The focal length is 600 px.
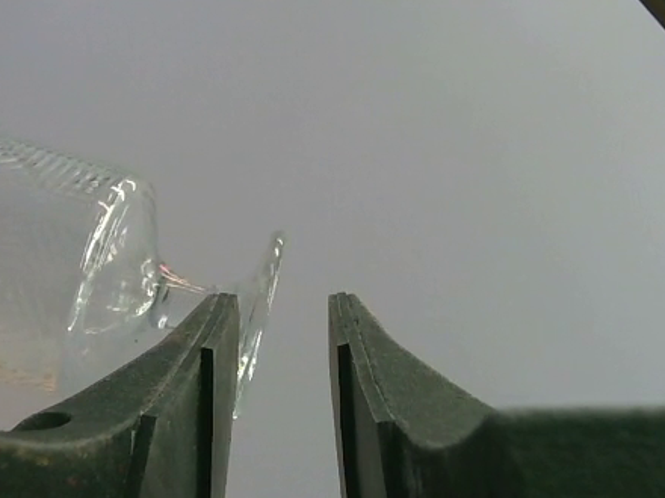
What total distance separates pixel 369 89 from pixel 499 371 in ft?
1.066

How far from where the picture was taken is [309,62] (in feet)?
2.141

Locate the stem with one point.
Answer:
(188, 299)

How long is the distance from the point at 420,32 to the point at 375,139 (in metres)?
0.139

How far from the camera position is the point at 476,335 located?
600mm

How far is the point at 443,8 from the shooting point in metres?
0.670

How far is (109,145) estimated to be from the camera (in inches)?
24.55

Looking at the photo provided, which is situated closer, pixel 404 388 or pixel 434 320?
pixel 404 388

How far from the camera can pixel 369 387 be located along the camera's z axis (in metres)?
0.088

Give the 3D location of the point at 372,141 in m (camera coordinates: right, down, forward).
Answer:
(0.043, -0.117, 0.638)

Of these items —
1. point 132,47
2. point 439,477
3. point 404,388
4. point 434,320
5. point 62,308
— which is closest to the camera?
point 439,477

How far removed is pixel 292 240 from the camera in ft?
2.010

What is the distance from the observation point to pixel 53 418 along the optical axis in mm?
73

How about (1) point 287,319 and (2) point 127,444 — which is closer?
(2) point 127,444

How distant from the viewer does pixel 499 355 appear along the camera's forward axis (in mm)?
597

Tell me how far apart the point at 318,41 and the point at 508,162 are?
0.248 metres

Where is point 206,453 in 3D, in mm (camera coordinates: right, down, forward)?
(-21, 34, 99)

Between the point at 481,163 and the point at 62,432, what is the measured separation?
2.010 ft
